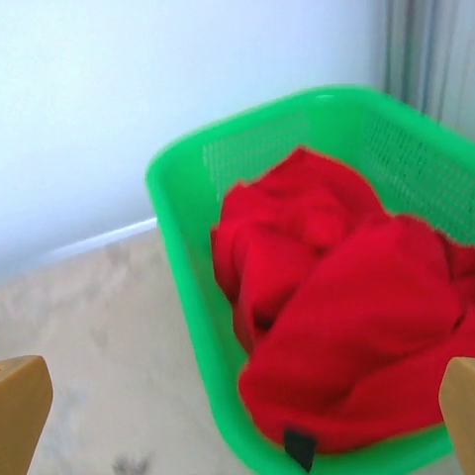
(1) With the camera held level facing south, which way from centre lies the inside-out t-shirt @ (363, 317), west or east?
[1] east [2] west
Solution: 2
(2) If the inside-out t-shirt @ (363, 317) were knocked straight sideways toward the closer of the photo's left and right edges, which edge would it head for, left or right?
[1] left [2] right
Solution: 2
